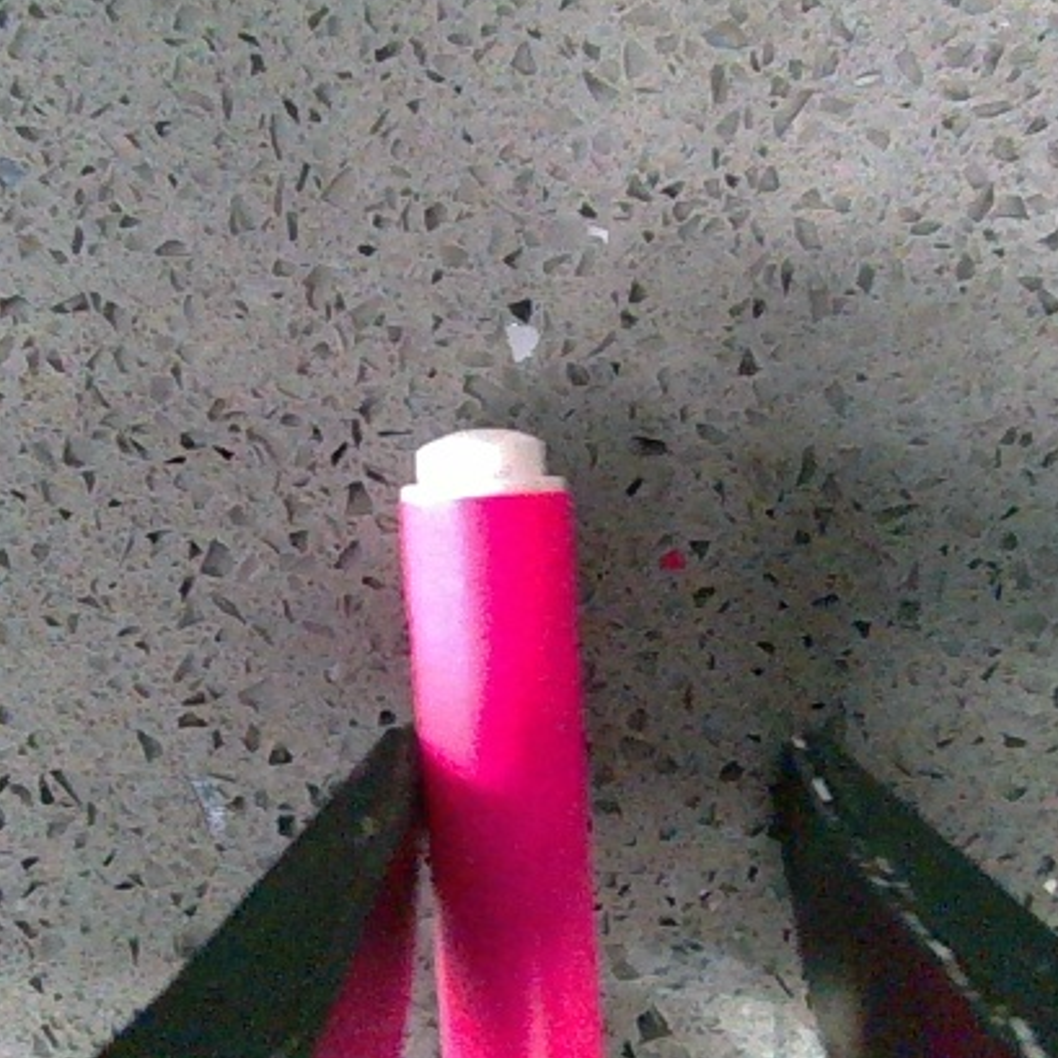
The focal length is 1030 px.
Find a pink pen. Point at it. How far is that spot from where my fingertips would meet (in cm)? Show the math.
Where the fingertips would meet: at (576, 766), depth ≈ 10.0 cm
Pink pen: at (485, 516), depth ≈ 8.3 cm
Forward = object depth − fingertip depth = 8.3 − 10.0 = -1.7 cm
Right of the fingertips ≈ -0.9 cm
Down from the fingertips ≈ -2.4 cm
Distance = √(forward² + right² + down²) = √((-1.7)² + (-0.9)² + (-2.4)²) = 3.1 cm
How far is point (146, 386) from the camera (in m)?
0.101
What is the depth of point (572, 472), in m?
0.099
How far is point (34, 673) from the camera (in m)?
0.102
